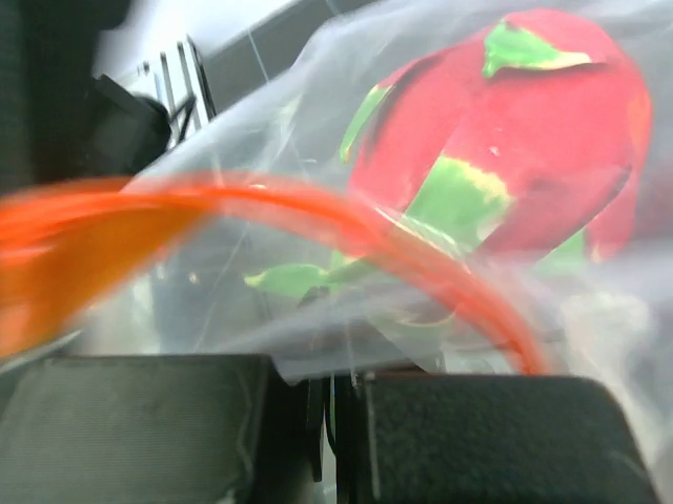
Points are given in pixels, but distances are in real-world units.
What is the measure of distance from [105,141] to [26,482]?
1.077 feet

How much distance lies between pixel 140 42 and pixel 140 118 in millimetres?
339

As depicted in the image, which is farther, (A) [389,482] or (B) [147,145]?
(B) [147,145]

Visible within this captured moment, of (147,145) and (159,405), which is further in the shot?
(147,145)

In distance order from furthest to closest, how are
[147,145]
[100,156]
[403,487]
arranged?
[147,145] > [100,156] > [403,487]

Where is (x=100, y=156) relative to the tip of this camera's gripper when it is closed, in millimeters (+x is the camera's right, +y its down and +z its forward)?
(-172, -88, 151)

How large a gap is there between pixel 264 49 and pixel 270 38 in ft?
0.07

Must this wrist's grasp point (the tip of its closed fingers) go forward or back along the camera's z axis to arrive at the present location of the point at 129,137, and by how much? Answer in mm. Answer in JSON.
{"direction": "forward", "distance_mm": 168}

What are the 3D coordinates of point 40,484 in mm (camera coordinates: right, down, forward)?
(-21, 16, 28)

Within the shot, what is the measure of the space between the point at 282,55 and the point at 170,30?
0.20m

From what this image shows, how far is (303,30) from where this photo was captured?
50.6cm

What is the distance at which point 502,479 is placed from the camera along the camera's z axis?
28mm

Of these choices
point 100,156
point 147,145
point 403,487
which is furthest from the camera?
point 147,145

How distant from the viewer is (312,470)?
0.236ft

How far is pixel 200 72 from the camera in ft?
1.82

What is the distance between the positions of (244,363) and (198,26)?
674 mm

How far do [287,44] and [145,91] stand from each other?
0.22 meters

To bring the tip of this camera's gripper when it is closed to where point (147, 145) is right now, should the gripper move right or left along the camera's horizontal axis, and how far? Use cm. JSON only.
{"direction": "left", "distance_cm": 15.2}

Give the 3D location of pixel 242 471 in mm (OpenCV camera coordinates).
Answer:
(-8, 18, 33)

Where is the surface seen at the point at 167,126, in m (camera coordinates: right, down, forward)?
(-0.150, -0.110, 0.359)

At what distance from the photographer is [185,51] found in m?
0.58

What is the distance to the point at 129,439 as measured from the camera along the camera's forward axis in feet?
0.10

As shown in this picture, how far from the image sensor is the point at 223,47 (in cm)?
55.8

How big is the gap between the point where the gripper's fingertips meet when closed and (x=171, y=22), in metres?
0.59

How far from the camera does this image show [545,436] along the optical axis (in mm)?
30

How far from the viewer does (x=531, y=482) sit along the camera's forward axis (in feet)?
0.09

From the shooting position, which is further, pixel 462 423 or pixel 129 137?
pixel 129 137
